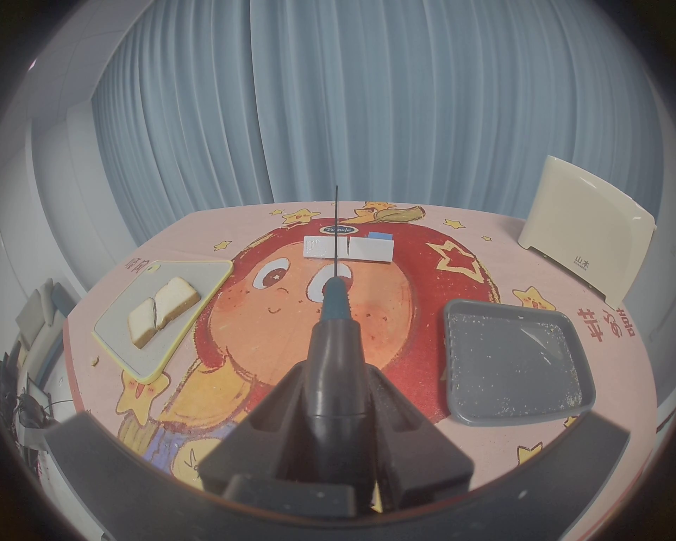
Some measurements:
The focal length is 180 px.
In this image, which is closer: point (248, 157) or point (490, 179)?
Point (490, 179).
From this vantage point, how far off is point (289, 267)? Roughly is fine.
231 mm.
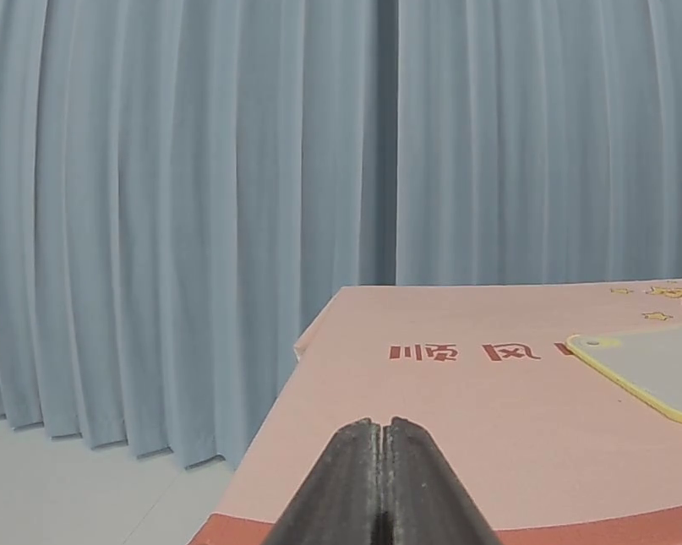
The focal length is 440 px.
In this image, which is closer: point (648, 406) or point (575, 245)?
Point (648, 406).
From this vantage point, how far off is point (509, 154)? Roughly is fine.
1171 mm.
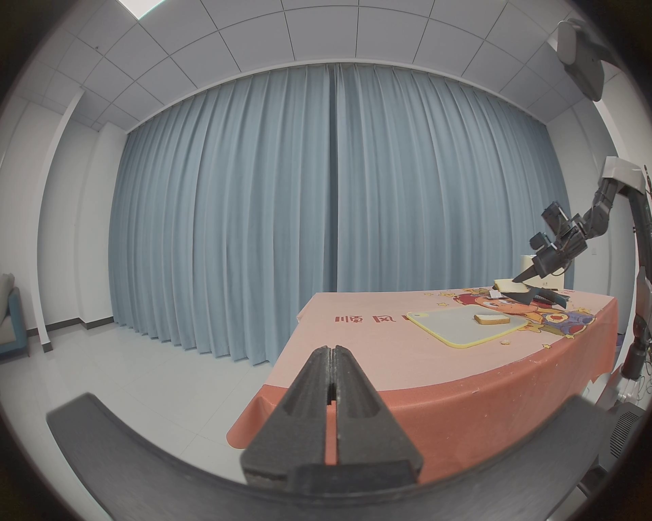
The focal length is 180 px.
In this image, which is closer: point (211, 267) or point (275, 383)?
Point (275, 383).
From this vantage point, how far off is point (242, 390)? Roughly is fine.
942 mm.
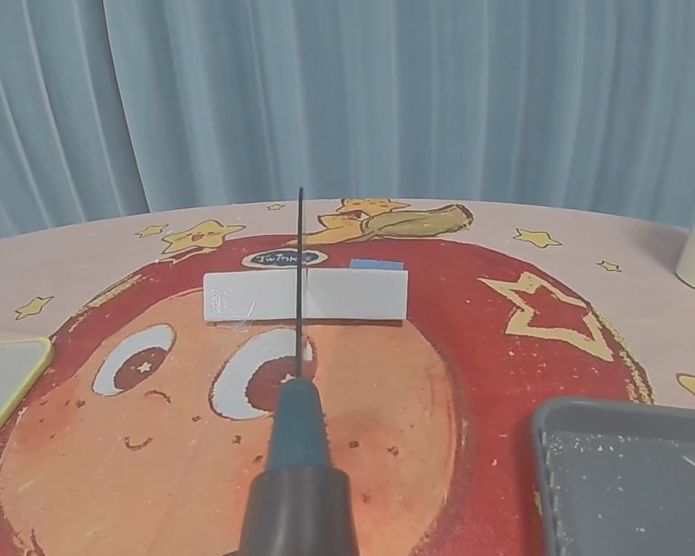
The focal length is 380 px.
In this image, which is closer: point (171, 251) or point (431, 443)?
Point (431, 443).
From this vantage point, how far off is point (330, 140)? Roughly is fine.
866 mm.
